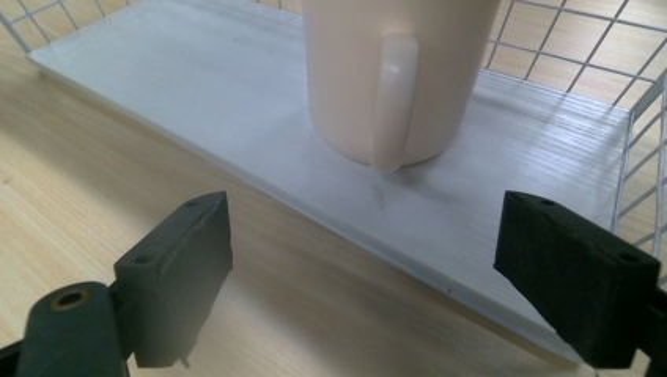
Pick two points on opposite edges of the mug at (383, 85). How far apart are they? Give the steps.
Real size ≈ 7.8 cm
Edge pixels: (307, 85), (474, 85)
Apparent size = 474 - 307 = 167 px
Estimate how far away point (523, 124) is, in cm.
19.5
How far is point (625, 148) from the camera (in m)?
0.18
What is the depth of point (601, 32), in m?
0.29
